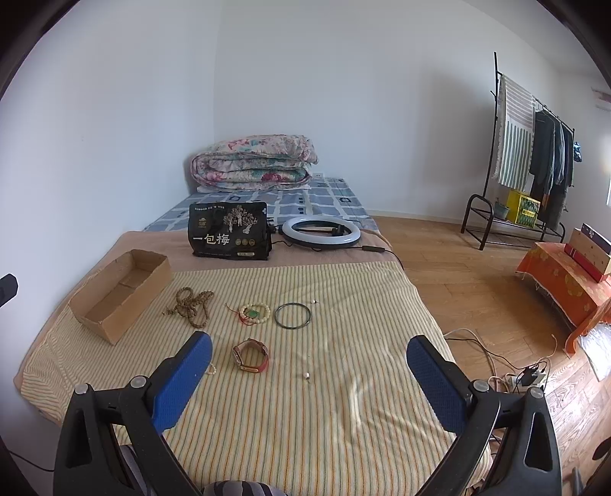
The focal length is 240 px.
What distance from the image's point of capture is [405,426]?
254 mm

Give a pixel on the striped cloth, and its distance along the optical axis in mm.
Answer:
[343, 400], 298 mm

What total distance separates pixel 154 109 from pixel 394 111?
64.23 inches

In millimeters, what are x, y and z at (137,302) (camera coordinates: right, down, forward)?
(-358, 79, 400)

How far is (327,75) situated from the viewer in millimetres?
1315

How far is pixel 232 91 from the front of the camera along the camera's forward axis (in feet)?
4.445

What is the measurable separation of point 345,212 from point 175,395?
102.7 cm

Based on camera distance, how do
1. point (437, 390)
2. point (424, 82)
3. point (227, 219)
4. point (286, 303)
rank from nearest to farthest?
point (437, 390) < point (286, 303) < point (227, 219) < point (424, 82)

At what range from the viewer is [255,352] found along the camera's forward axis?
37.2 centimetres

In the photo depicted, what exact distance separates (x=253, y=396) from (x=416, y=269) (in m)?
1.183

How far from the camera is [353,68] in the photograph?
1276 mm

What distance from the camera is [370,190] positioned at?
1804mm

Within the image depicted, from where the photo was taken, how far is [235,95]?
53.96 inches

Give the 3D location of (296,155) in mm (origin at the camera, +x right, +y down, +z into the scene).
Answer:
(-59, -595, 1181)

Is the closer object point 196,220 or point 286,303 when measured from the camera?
point 286,303

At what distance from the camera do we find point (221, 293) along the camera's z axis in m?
0.496

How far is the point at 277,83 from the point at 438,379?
6.225 ft

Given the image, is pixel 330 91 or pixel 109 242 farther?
pixel 330 91
